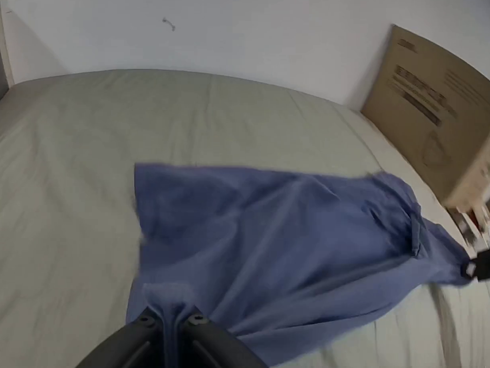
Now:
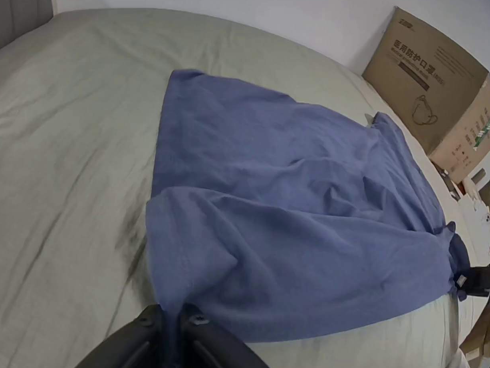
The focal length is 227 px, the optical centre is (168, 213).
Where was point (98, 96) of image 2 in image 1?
[15, 317]
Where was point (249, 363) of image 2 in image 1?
on the gripper
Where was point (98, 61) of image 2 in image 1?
[20, 214]
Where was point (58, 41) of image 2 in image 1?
out of view
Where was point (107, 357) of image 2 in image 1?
on the gripper
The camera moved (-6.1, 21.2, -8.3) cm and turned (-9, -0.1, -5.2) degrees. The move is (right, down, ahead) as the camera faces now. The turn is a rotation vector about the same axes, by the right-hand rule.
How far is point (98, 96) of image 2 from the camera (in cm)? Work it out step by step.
Match in image 1: (15, 317)
Lens distortion: too large to triangulate
Depth ≈ 26.5 cm
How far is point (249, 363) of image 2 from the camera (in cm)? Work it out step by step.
Match in image 1: it moves with the camera, so can't triangulate
Depth ≈ 6.0 cm
